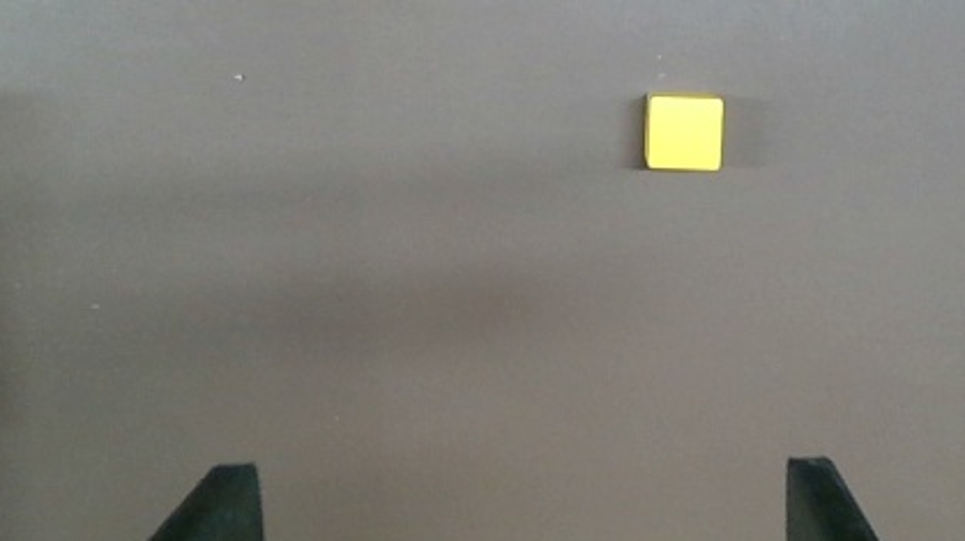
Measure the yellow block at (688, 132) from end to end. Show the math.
Physical size ≈ 5.4 cm
Opposite edges: (646, 132), (722, 132)
Size in the image = 722 - 646 = 76 px
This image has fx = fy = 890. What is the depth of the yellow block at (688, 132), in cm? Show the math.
Depth = focal length * physical size / size in the image = 890 * 5.4 / 76 = 63.2 cm
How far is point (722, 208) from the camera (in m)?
0.676
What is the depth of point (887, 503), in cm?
70.2
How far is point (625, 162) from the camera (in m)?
0.674
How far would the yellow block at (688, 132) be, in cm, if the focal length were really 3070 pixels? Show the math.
Depth = focal length * physical size / size in the image = 3070 * 5.4 / 76 = 218.1 cm
